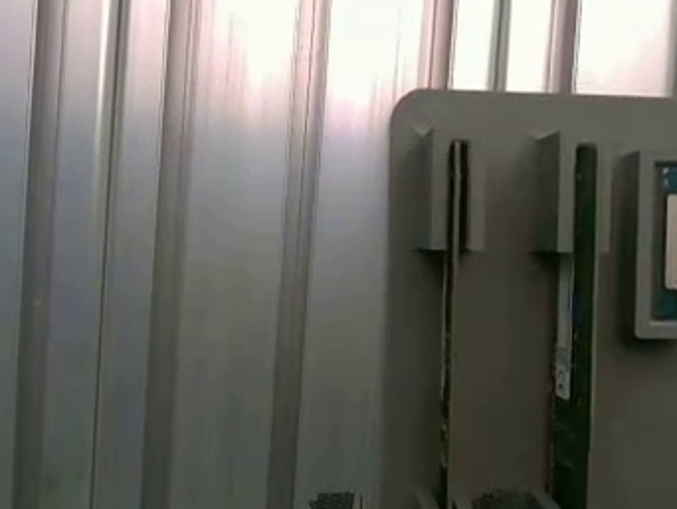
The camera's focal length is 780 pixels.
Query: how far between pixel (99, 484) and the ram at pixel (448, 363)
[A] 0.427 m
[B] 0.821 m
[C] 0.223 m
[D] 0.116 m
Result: [D]
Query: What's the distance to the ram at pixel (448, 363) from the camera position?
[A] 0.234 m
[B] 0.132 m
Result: [A]
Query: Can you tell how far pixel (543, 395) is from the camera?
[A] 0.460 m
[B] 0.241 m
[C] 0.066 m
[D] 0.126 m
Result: [B]
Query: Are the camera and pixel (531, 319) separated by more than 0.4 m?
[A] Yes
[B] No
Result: [B]
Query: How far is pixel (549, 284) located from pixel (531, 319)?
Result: 0.012 m.
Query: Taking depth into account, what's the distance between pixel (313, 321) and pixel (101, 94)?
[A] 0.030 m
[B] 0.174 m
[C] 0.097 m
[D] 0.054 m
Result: [C]
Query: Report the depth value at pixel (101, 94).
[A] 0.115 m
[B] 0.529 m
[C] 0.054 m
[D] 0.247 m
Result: [D]
